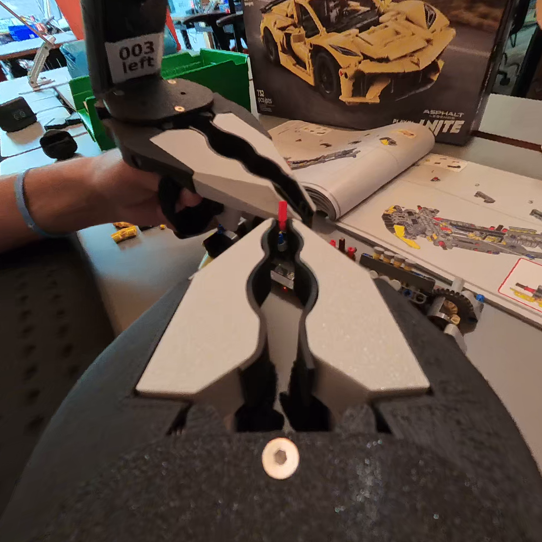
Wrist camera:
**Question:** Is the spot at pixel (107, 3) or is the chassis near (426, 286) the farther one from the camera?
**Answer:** the chassis near (426, 286)

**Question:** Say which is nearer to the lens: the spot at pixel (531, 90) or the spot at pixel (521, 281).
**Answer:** the spot at pixel (521, 281)

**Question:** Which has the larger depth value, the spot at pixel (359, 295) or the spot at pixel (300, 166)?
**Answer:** the spot at pixel (300, 166)

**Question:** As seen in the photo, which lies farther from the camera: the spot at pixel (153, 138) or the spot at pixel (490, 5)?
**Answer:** the spot at pixel (490, 5)

